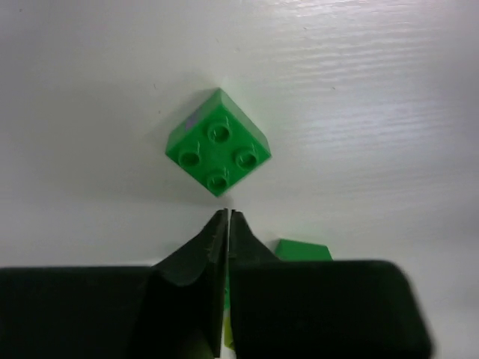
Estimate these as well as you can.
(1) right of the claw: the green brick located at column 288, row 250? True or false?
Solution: True
